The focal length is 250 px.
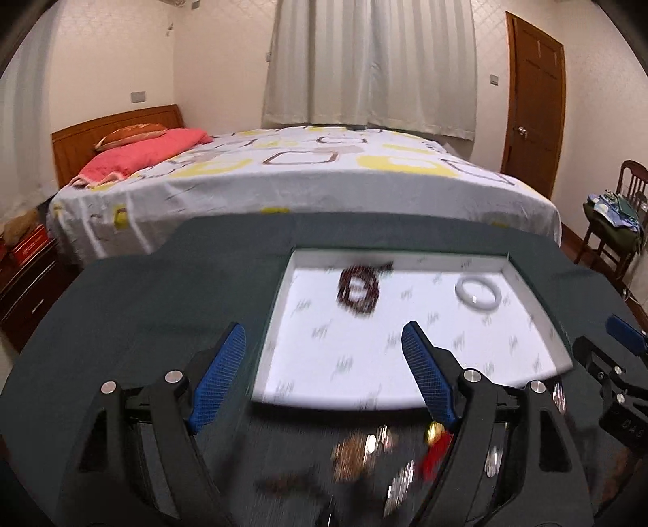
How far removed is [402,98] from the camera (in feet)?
4.808

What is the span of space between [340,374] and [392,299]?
0.117 meters

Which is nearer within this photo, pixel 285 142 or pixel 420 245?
pixel 420 245

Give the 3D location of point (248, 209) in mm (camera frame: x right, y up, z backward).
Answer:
(-181, 126, -571)

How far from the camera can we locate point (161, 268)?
1.099ft

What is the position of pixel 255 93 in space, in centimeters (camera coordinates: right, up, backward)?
(-53.9, 132.7, -158.8)

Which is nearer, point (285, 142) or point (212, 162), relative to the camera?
point (212, 162)

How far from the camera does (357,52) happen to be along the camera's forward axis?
129.8 cm

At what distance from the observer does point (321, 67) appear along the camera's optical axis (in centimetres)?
138.2

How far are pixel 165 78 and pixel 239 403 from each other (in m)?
2.397

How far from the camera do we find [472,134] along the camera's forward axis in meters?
1.551

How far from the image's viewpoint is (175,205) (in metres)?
0.581

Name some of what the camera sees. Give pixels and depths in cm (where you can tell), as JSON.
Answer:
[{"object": "wooden door", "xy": [535, 101]}, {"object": "dark brown bead bracelet", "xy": [359, 290]}, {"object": "patterned white sheet", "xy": [303, 178], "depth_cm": 54.6}, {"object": "pale bangle", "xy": [478, 294]}, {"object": "shallow white tray", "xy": [539, 316]}]

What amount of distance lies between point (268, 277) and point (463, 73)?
207.7 cm

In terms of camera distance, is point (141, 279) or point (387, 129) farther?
point (387, 129)

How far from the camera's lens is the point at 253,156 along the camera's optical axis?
2.495 ft

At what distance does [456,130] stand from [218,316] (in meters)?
2.033

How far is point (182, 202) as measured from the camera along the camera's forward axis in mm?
579
